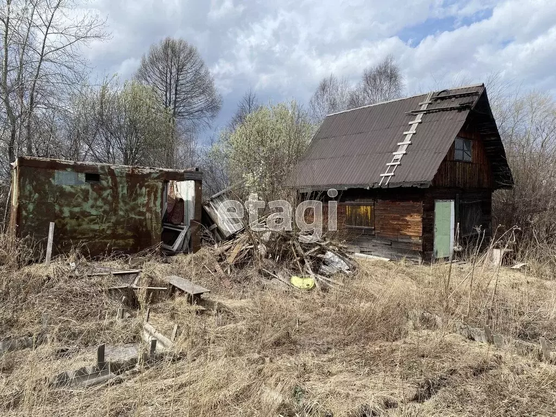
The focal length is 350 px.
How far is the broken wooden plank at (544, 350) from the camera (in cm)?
447.7
